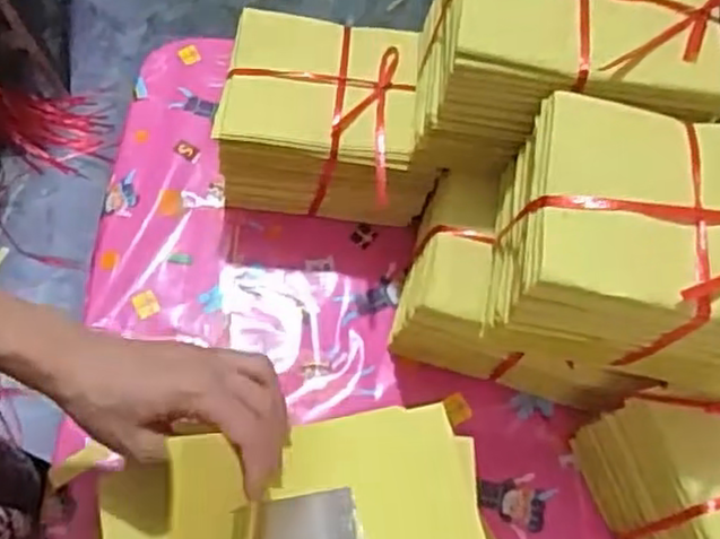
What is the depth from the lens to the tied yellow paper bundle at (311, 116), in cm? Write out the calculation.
Edges: (214, 117), (415, 116)
Actual span across the view ~ 16.3 cm
Apparent span = sqrt((415 - 214)**2 + (117 - 116)**2) = 201 px
Focal length ~ 780 px
Depth = focal length * actual span / apparent span = 780 * 16.3 / 201 = 63.3 cm
